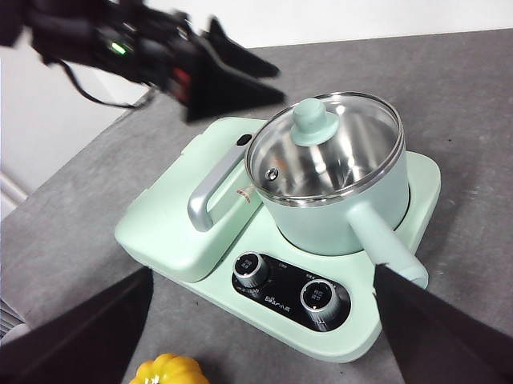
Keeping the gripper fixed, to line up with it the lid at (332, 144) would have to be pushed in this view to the left.
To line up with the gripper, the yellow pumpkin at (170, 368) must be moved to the right in this image.
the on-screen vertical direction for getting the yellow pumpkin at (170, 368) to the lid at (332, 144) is up
